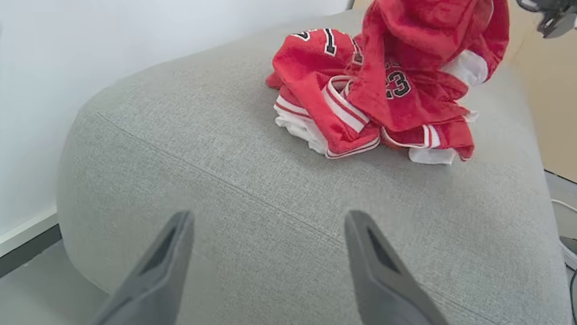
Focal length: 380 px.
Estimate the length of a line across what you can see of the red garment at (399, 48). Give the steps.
Real span ≈ 20.8 cm
Edges: (279, 48), (506, 48)
Span in pixels = 506 - 279 = 227 px
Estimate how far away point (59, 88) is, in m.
0.488
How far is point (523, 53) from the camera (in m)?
1.185
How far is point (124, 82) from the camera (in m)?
0.411
